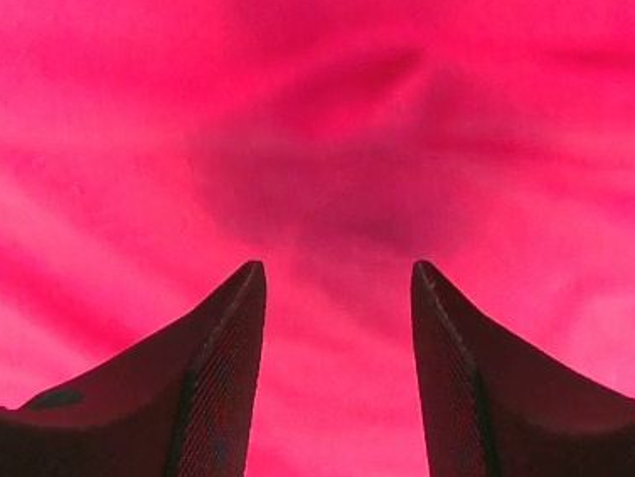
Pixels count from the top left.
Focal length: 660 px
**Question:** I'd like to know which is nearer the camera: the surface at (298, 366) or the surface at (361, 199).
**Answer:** the surface at (361, 199)

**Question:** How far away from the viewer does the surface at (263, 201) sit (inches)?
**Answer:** 6.1 inches

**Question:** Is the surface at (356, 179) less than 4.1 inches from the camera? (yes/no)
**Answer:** no

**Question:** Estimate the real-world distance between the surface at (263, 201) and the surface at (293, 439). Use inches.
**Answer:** 3.7 inches

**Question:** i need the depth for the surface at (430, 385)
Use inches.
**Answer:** 4.5 inches

